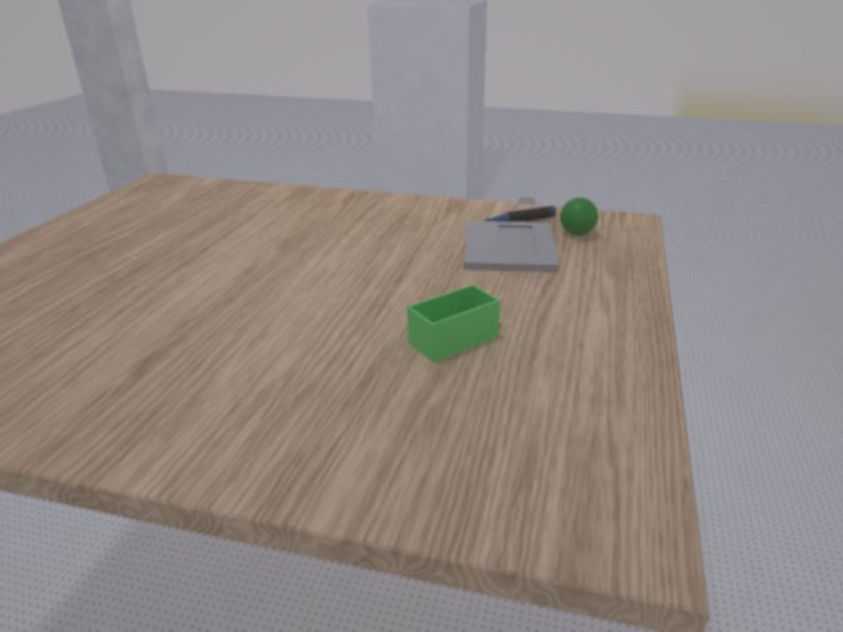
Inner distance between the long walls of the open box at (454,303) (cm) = 4.3
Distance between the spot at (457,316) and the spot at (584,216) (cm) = 35.6
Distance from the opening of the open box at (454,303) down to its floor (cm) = 4.4
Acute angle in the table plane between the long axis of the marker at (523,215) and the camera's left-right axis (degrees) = 19
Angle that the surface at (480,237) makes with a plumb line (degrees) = 90
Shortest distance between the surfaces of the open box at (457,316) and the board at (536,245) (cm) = 13.2
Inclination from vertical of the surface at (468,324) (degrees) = 0
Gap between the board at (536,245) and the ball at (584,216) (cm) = 1.5
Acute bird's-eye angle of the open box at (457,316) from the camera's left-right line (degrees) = 34
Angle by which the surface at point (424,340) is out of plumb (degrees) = 0
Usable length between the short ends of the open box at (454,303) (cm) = 8.4
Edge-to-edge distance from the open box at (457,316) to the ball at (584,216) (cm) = 27.8
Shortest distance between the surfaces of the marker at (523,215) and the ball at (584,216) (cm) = 4.4
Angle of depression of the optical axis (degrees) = 30
